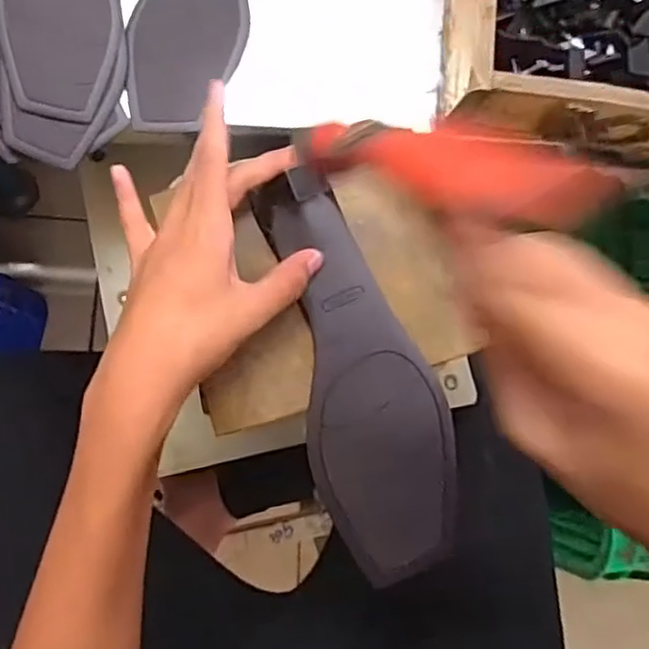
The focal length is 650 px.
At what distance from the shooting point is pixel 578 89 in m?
0.406

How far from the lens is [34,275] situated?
1143mm

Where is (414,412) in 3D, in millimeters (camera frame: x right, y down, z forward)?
(47, 47, 397)

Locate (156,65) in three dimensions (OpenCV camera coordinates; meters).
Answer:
(-0.118, -0.181, 0.422)

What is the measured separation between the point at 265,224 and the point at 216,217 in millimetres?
58

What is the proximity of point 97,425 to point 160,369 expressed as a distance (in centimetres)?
4.4

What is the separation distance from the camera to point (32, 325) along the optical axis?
3.720ft

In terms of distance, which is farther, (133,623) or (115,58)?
(115,58)

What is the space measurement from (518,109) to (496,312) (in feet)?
0.741

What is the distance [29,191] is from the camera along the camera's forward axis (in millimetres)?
1114

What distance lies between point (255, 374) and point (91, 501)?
115 mm

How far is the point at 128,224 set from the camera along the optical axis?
37.3 cm

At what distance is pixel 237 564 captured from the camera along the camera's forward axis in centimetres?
90.4

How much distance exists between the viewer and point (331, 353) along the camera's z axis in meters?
0.390

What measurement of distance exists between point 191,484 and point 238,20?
56.1cm

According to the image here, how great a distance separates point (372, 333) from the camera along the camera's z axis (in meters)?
0.393

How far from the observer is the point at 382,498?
0.393 m

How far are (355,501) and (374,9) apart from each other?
0.340 m

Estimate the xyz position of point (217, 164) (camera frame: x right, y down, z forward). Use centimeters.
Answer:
(-5.9, -8.8, 33.9)
